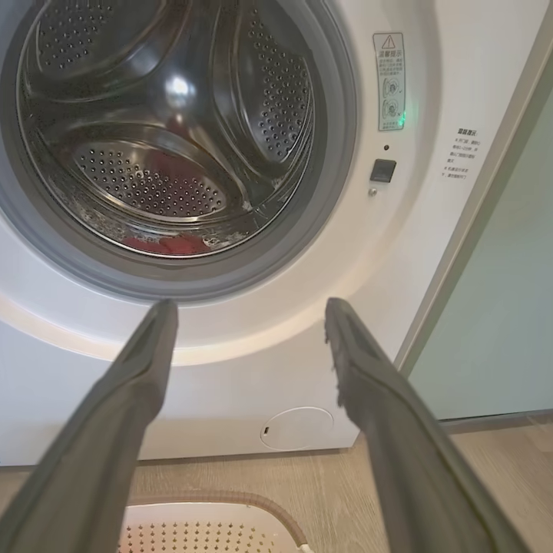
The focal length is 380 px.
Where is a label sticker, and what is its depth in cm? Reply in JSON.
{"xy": [389, 41], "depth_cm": 30.8}
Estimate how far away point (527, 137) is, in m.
0.364
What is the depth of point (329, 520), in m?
0.547
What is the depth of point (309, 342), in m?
0.465
